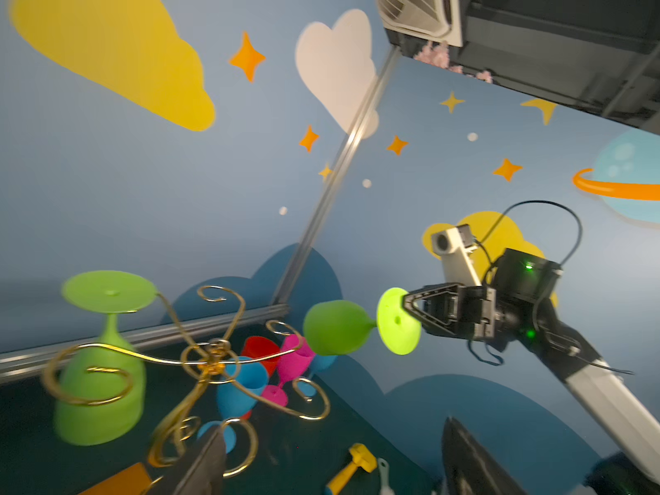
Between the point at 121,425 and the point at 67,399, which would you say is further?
the point at 121,425

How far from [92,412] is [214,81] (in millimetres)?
481

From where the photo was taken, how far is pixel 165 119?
1.536 ft

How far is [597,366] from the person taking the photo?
1.117ft

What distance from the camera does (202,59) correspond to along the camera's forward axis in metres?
0.474

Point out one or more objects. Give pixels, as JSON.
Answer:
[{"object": "glass", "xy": [336, 328]}]

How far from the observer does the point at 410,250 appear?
82.2 cm

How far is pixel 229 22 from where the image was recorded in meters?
0.483

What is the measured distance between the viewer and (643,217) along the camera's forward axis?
60.7cm

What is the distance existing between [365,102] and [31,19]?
2.352ft

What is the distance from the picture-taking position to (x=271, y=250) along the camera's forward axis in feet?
2.841

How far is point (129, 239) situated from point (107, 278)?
252mm

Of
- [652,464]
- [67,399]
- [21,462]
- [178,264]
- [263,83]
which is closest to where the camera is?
[67,399]

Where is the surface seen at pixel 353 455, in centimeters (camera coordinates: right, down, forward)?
(5.7, 47.7, 63.9)

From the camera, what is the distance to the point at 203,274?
693 millimetres

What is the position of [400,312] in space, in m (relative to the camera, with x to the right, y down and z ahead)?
(0.086, 0.076, 0.331)

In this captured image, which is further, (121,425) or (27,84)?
(27,84)

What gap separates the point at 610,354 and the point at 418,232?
1.665 feet
